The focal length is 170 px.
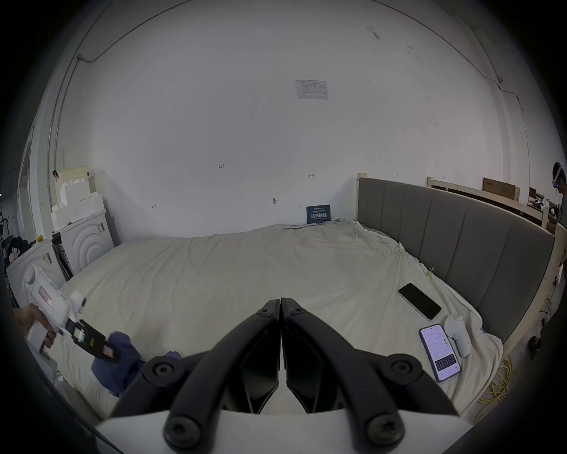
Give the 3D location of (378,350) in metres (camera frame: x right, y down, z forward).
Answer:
(0.215, 0.279, 0.273)

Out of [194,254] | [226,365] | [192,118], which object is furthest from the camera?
[192,118]

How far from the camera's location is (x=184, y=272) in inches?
25.47

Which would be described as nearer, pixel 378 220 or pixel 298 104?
pixel 378 220

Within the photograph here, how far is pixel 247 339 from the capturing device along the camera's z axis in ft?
0.203

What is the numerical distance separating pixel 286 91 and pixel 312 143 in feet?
1.380

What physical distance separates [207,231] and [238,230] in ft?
0.808

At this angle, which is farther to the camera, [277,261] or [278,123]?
[278,123]

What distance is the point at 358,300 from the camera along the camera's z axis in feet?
1.411

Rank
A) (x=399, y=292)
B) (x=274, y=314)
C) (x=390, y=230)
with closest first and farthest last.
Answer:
(x=274, y=314)
(x=399, y=292)
(x=390, y=230)

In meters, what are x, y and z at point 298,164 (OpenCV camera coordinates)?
(0.101, -0.423, 1.077)

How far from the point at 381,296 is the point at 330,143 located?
1.001 m

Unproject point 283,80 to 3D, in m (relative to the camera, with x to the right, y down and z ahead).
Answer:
(-0.001, -1.017, 0.869)

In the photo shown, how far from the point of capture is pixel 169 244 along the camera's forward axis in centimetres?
97.0

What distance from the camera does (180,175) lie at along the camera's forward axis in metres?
1.036

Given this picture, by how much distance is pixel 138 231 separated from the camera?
1141 mm

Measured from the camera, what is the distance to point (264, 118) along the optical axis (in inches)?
37.85

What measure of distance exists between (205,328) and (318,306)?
32.5cm

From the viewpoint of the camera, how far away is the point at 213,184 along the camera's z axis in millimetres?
1078

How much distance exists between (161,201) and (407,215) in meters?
1.564

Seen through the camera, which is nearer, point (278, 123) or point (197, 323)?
point (197, 323)

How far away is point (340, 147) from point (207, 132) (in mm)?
933

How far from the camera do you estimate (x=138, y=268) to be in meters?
0.655
